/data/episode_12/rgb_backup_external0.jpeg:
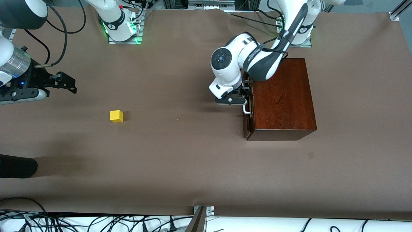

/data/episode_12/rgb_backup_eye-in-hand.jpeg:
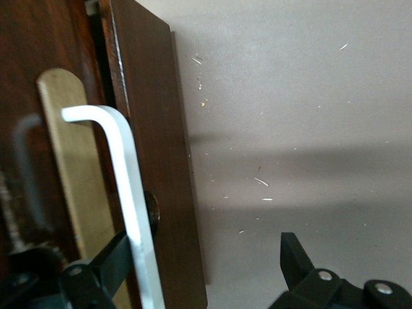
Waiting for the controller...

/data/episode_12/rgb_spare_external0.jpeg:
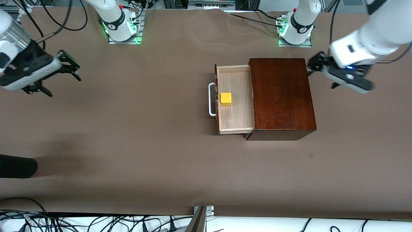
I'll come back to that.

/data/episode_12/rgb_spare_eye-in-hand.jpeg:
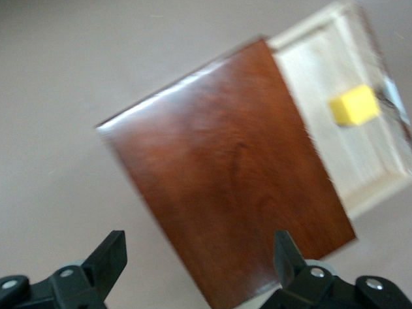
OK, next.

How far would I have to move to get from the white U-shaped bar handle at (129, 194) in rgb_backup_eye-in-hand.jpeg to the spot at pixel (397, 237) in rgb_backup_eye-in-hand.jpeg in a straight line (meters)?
0.268
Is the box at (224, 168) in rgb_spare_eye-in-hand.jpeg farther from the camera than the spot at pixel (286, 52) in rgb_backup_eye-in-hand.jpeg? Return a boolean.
true
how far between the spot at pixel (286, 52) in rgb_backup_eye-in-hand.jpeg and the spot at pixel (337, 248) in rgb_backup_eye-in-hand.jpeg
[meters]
0.212
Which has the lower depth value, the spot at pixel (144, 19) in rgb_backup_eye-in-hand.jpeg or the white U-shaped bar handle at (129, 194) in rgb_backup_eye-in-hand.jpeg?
white U-shaped bar handle at (129, 194) in rgb_backup_eye-in-hand.jpeg
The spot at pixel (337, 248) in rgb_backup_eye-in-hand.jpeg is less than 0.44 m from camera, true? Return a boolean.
true
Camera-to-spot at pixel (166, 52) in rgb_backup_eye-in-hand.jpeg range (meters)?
0.240
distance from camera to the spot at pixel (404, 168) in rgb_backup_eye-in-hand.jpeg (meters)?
0.236
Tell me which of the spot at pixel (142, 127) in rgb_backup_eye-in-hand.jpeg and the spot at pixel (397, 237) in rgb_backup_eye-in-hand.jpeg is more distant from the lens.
spot at pixel (397, 237) in rgb_backup_eye-in-hand.jpeg
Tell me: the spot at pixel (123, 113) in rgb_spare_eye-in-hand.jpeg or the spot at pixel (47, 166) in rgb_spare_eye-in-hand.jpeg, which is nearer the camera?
spot at pixel (123, 113) in rgb_spare_eye-in-hand.jpeg
